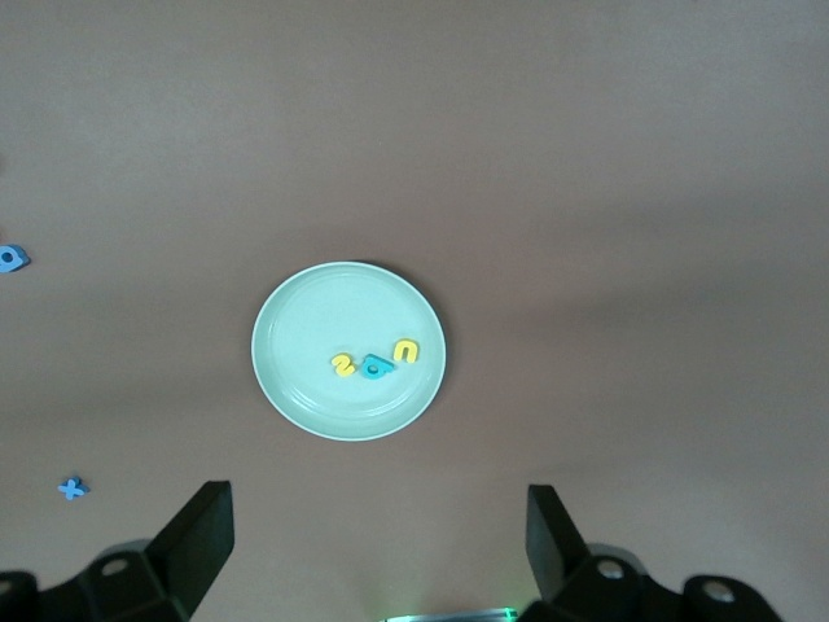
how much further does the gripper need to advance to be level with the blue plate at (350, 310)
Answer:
about 36.3 cm
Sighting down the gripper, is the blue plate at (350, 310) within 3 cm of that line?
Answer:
no
